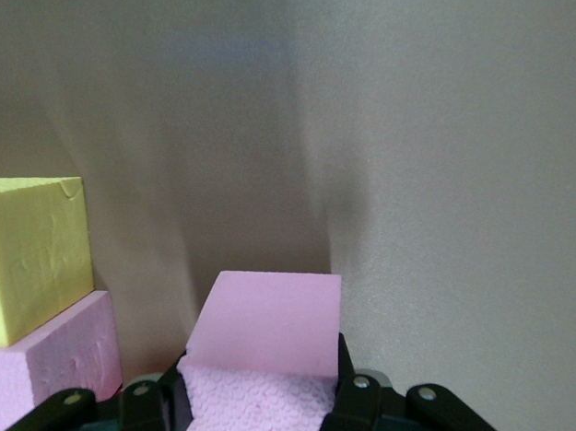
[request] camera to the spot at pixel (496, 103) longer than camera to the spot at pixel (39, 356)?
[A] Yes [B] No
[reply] A
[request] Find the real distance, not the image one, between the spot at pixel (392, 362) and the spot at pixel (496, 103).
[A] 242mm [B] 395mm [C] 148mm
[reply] C
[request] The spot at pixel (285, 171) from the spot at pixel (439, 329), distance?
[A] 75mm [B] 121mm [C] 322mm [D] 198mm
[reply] B
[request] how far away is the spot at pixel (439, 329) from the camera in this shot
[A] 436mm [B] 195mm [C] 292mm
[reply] B
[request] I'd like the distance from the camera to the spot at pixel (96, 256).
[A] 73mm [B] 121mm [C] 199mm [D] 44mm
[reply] C
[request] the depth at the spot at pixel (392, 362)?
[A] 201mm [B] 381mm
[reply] A
